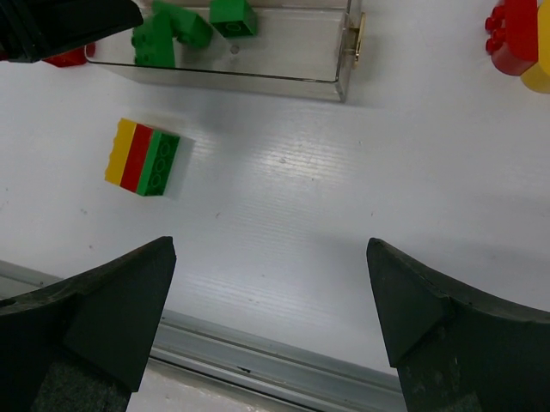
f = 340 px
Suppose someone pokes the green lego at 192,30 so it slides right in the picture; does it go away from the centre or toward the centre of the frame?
Toward the centre.
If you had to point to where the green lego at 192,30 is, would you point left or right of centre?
Left.
